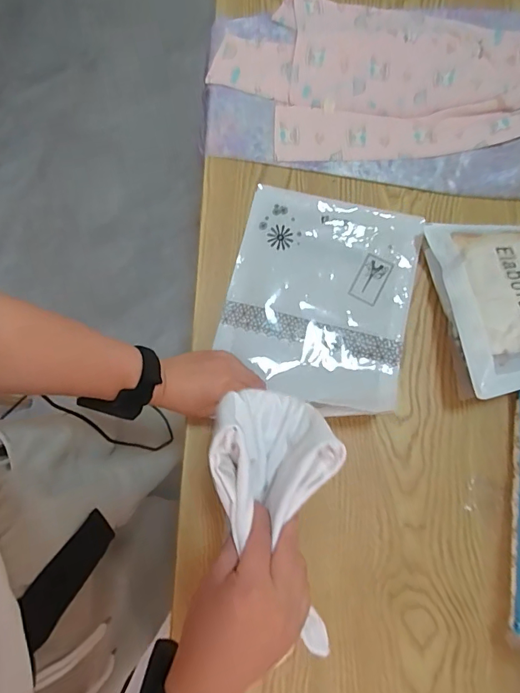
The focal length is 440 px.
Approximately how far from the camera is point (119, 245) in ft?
4.570

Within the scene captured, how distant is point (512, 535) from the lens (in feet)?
1.803

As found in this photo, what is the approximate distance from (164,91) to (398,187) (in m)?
1.101

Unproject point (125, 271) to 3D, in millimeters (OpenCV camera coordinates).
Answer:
(-438, -247, 1403)

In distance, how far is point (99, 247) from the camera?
1.389 m

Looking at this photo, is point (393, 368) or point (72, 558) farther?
point (393, 368)

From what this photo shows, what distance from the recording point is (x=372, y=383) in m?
0.566

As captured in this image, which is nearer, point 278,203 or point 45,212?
point 278,203

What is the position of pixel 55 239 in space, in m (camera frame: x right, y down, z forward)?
(-0.664, -0.351, 1.389)

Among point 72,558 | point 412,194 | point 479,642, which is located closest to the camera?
point 72,558

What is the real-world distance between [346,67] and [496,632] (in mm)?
755

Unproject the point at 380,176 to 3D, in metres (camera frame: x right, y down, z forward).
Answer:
(0.174, -0.248, 0.629)

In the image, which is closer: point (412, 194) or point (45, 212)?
point (412, 194)

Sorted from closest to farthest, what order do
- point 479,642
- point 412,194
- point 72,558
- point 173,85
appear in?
point 72,558 → point 479,642 → point 412,194 → point 173,85

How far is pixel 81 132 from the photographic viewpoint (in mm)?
1437

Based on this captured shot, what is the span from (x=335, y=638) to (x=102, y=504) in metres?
0.300

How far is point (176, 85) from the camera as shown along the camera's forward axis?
137.2 cm

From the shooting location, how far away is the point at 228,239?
629mm

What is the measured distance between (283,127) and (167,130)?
36.58 inches

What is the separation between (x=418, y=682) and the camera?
0.535 meters

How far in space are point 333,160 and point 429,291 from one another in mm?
233

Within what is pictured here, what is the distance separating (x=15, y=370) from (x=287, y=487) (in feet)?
0.760

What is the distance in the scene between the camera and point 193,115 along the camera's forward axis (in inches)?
54.31
